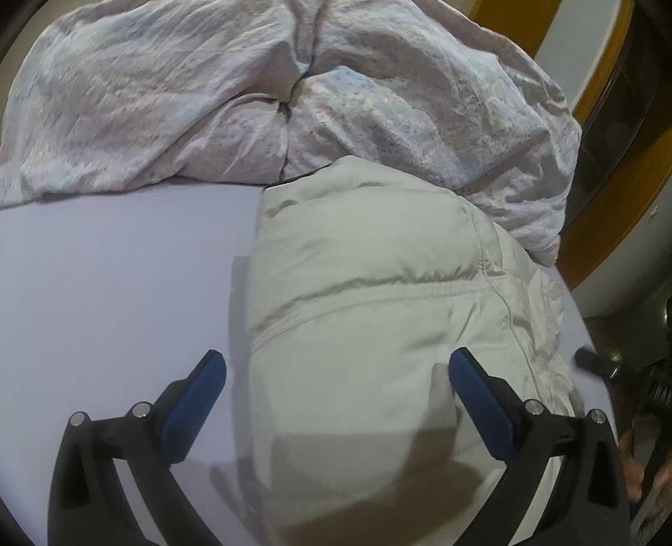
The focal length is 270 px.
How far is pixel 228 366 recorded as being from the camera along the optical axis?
0.522ft

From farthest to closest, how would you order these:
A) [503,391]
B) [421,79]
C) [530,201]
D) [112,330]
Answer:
[530,201] > [421,79] > [112,330] > [503,391]

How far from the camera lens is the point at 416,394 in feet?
0.344

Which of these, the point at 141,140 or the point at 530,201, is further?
the point at 530,201

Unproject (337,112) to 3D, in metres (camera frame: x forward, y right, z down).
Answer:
(0.252, 0.001, -0.172)

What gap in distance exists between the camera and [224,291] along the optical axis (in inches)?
7.49

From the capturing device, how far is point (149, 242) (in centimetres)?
19.0

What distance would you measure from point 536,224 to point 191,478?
505mm

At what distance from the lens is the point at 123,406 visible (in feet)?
0.373

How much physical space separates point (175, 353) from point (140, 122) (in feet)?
0.752

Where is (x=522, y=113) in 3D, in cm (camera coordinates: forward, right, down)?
(23.3, 23.2, -20.1)

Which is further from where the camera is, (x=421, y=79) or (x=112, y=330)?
(x=421, y=79)

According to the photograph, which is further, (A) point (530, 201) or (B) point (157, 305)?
(A) point (530, 201)

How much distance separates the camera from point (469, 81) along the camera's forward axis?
22.1cm

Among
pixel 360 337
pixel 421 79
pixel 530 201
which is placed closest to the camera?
pixel 360 337

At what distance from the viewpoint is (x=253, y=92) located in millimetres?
220

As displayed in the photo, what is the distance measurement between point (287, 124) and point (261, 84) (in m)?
0.055

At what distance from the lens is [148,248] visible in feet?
0.614

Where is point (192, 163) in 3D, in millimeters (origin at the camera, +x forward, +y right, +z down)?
(233, -147, -113)

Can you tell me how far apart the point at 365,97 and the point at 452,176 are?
0.136 metres

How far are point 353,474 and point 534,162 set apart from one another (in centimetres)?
39.1

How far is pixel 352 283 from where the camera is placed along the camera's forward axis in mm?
127

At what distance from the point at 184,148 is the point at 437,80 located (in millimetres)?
285
